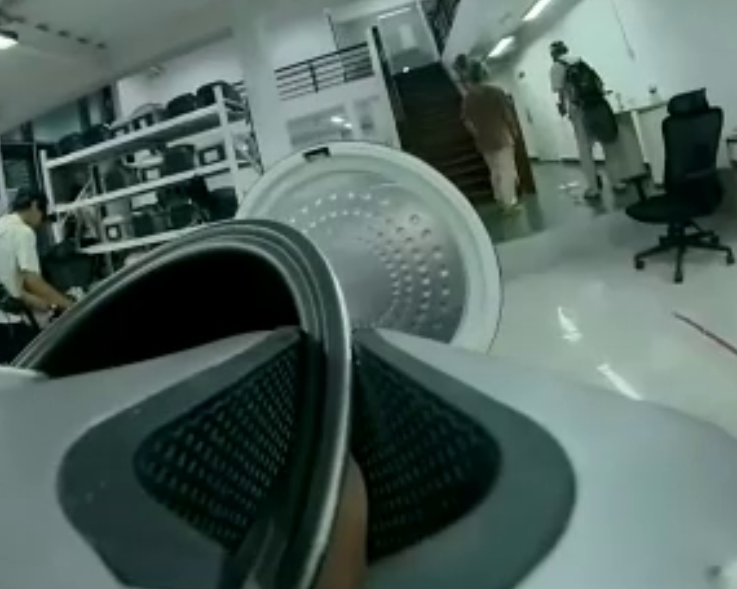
Which one is farther, camera-wise: the spot at column 598, row 78 or the spot at column 443, row 316?
The spot at column 598, row 78

Which one is farther, camera-wise: the spot at column 365, row 241 or the spot at column 60, row 259?
The spot at column 60, row 259

Which one is farther, camera-wise: the spot at column 557, row 21 or the spot at column 546, row 319?
The spot at column 557, row 21

